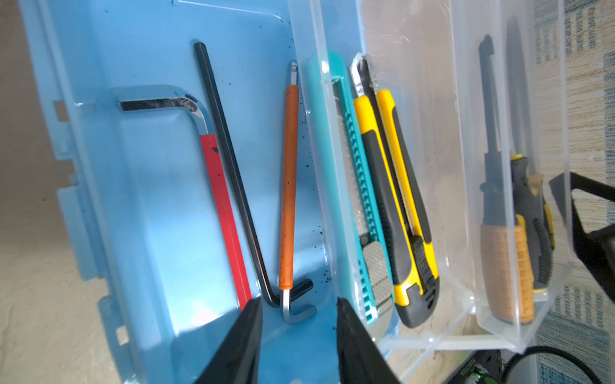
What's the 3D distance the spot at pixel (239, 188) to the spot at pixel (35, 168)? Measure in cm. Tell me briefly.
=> Between the spot at pixel (239, 188) and the spot at pixel (35, 168), the distance is 11.2 centimeters.
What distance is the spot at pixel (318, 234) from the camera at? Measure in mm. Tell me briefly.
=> The distance from the camera to the spot at pixel (318, 234) is 218 millimeters.
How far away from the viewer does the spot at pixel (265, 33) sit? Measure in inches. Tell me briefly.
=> The distance between the lens and the spot at pixel (265, 33) is 7.1 inches.
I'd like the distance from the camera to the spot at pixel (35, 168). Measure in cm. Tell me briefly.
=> The spot at pixel (35, 168) has a depth from the camera of 11.7 centimeters.
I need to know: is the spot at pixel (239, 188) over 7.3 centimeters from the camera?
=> yep
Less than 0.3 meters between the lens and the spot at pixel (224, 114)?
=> yep
